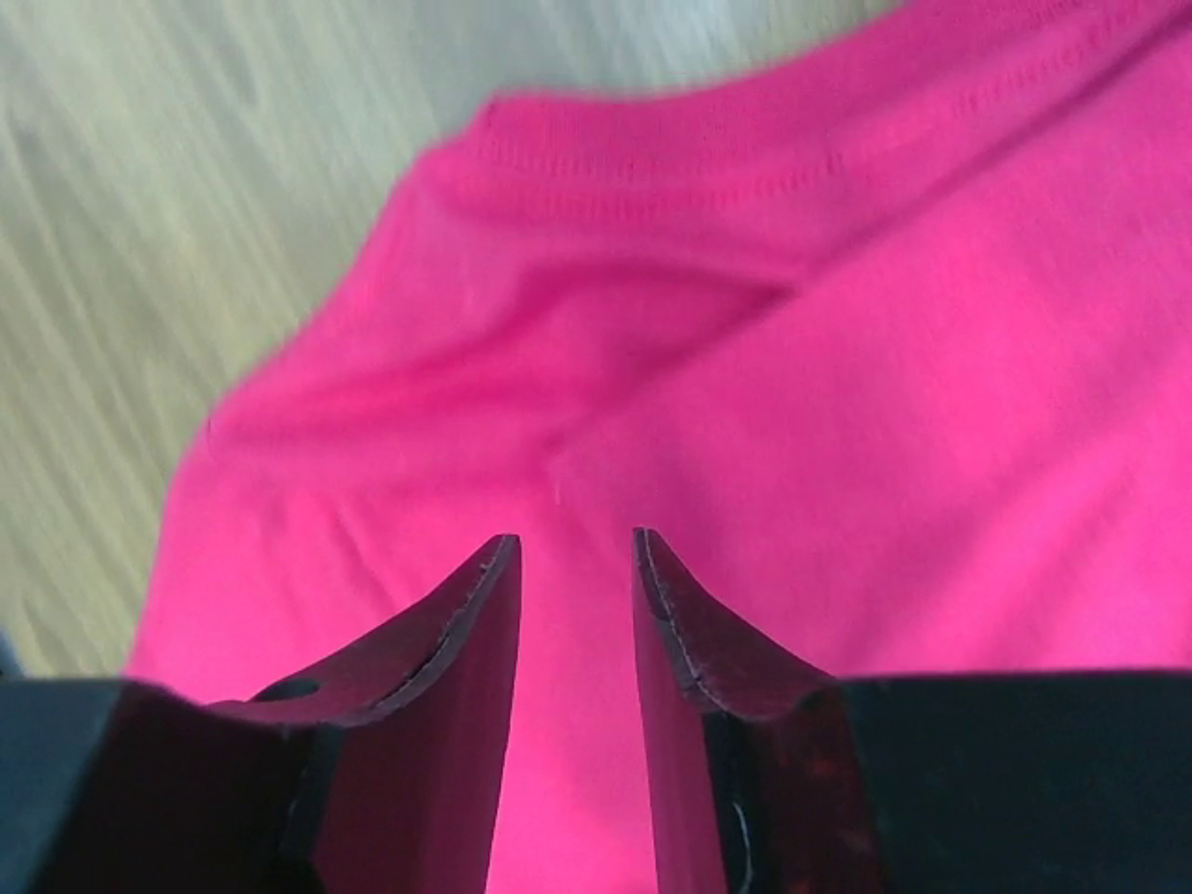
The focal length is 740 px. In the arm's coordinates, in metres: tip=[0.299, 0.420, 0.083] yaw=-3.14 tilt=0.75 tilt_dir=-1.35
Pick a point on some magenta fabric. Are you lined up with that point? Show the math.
Magenta fabric: pixel (833, 317)
Spot straight below the gripper: (615, 500)
Offset right in the picture ≈ 0.053 m
Offset up in the picture ≈ 0.046 m
Picture right, in the arm's axes = (cos(yaw), sin(yaw)) = (cos(-3.14), sin(-3.14)) = (-1.000, -0.002)
Picture up, in the arm's axes = (-sin(yaw), cos(yaw)) = (0.002, -1.000)
Move = offset right × picture right + offset up × picture up = 0.053 × (-1.000, -0.002) + 0.046 × (0.002, -1.000) = (-0.053, -0.046) m
Goal = tip + move = (0.299, 0.420) + (-0.053, -0.046) = (0.246, 0.374) m
Distance to move = √((-0.053)² + (-0.046)²) = 0.070 m
Lined up (within 0.02 m)? 0.070 ≥ 0.02, so no
